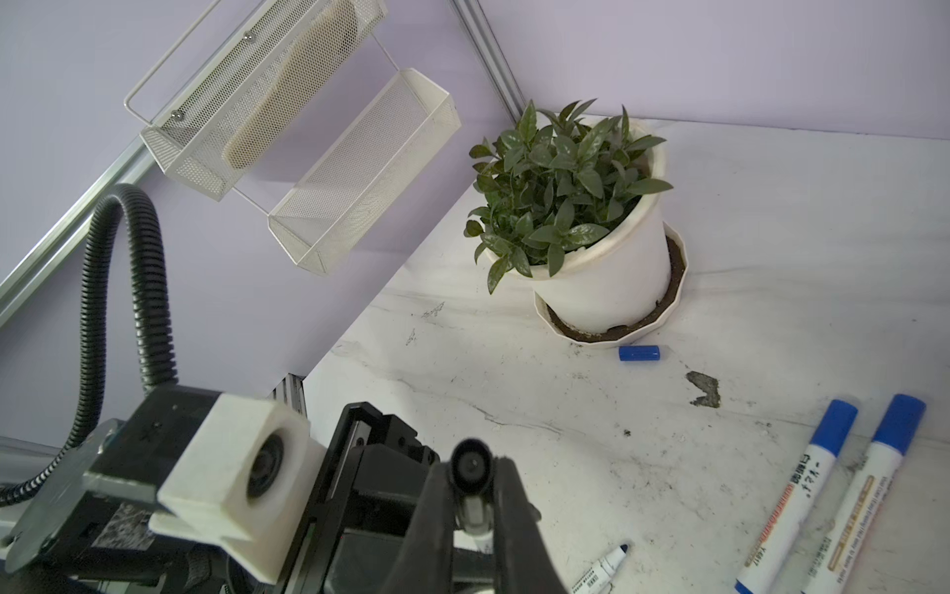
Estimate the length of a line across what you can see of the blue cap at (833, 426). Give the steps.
Real size ≈ 3.4 cm
Edge pixels: (823, 448), (846, 402)
Size in pixels = √((846 − 823)² + (448 − 402)²) = 51 px
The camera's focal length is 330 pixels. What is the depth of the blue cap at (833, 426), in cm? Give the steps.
Distance from the camera = focal length × real size / size in pixels = 330 × 3.4 / 51 = 22.0 cm
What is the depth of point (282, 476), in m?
0.112
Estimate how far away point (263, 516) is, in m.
0.103
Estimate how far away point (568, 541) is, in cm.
28.3
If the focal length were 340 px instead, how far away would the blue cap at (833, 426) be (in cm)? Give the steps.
Distance from the camera = focal length × real size / size in pixels = 340 × 3.4 / 51 = 22.7 cm
